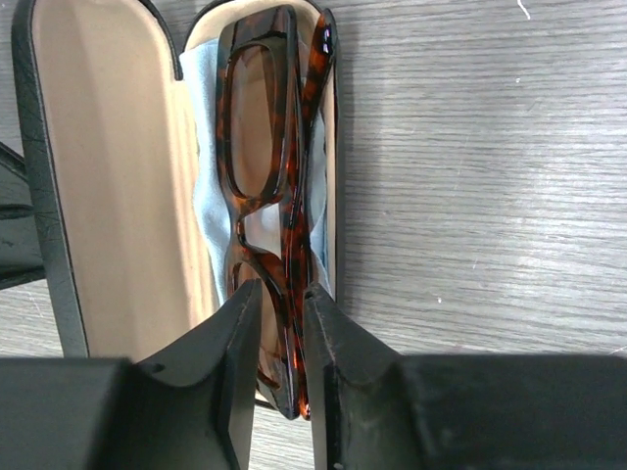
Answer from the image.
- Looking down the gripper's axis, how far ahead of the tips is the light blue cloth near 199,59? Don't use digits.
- Six centimetres
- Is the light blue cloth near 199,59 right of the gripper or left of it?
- Left
